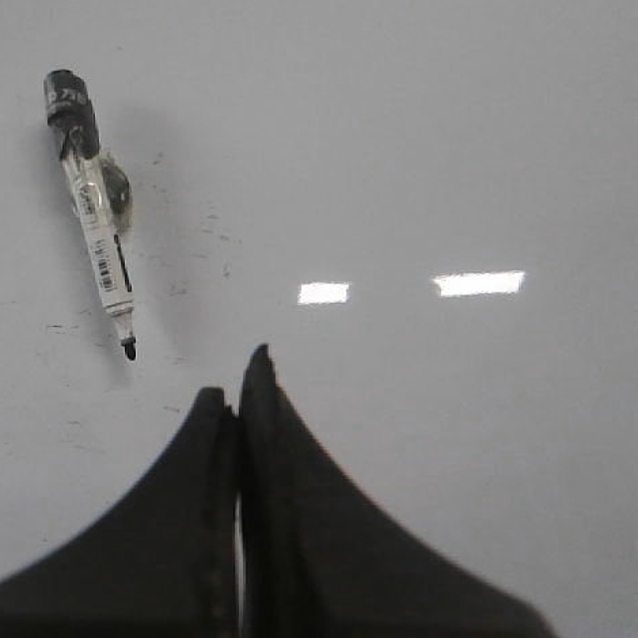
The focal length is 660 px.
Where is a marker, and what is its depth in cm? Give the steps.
Location: (99, 186)
Endpoints: (63, 70), (132, 301)
Size in pixels = √((132 - 63)² + (301 - 70)²) = 241 px
Actual size ≈ 10.8 cm
Depth = focal length × actual size / size in pixels = 660 × 10.8 / 241 = 29.6 cm
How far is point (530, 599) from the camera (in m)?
0.31
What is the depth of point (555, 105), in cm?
33.4
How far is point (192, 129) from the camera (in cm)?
33.3
